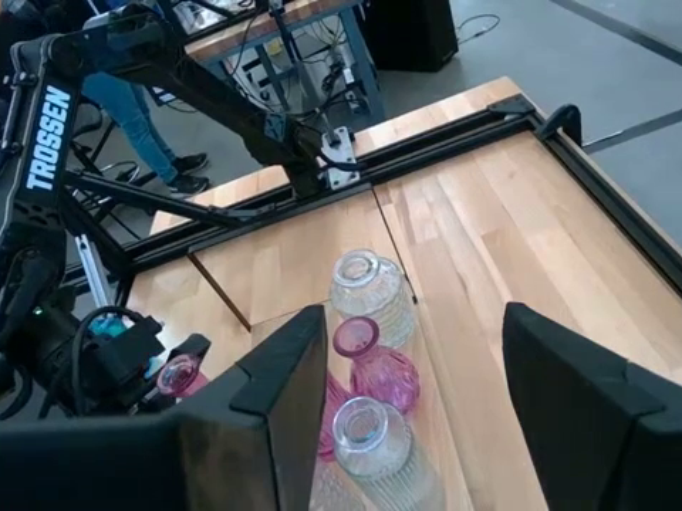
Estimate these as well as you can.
[INFO] the surface at (449, 264) depth (from camera): 57.8 cm.
[INFO] the surface at (583, 193) observed depth: 57.6 cm.
[INFO] the surface at (117, 281) camera depth: 81.0 cm.
[INFO] direct distance the surface at (600, 149)–the surface at (117, 281): 178.7 cm.
[INFO] depth offset the surface at (600, 149) relative to the surface at (370, 422): 150.1 cm.
[INFO] the surface at (255, 88) depth (from camera): 292.7 cm.
